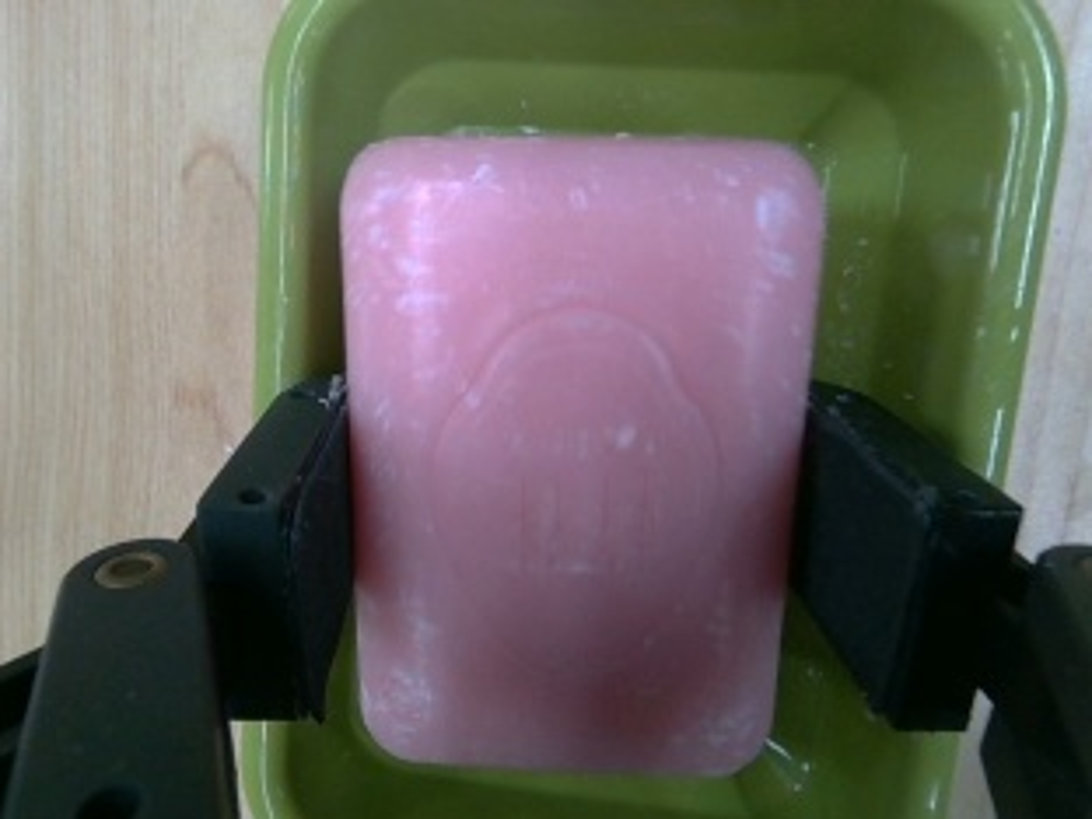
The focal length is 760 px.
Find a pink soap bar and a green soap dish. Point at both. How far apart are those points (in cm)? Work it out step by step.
Pink soap bar: pixel (582, 449), depth ≈ 7.6 cm
Green soap dish: pixel (974, 225), depth ≈ 8.8 cm
Offset in the image plane ≈ 5.4 cm
Depth offset = 8.8 - 7.6 = 1.2 cm
Straight-line distance = √(offset in the image plane² + depth offset²) = √(5.4² + 1.2²) = 5.5 cm
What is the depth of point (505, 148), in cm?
7.3
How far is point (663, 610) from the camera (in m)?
0.081
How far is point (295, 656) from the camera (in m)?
0.072
